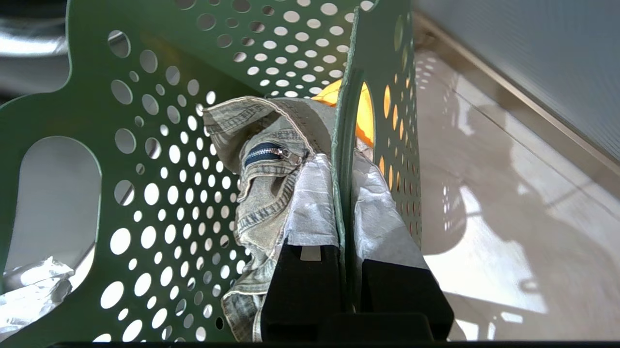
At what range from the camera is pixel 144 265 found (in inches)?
8.86

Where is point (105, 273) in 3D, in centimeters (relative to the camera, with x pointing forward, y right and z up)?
(19.9, -13.6, -6.4)

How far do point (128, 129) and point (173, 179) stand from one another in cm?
5.2

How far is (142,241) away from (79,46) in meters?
0.135

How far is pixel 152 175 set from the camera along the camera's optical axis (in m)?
0.233

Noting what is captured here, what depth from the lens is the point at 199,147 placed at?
0.912ft

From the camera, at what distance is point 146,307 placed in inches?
8.87

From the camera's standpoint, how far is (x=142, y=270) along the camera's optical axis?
223 millimetres

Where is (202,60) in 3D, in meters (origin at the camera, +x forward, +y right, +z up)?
(0.268, -0.098, 0.102)

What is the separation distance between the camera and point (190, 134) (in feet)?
0.882

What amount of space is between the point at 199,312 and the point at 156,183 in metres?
0.126

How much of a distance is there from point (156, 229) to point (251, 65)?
0.552ft

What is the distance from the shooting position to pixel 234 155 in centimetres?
31.3

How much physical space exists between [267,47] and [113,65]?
12.0 centimetres

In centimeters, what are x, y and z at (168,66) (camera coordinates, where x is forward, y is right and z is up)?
(24.6, -11.7, 8.8)

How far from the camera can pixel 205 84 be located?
278 millimetres

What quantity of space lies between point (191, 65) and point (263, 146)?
0.093 m

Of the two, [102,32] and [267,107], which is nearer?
[102,32]

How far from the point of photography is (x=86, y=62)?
0.191 m

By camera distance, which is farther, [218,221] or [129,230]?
[218,221]
